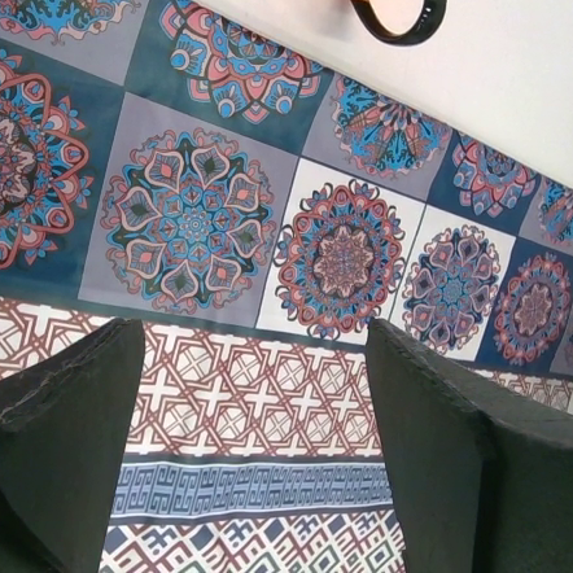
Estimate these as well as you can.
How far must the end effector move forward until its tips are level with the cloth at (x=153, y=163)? 0.145 metres
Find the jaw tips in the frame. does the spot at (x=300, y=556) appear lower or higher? lower
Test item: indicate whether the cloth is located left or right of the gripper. left
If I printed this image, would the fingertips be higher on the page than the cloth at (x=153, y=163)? no
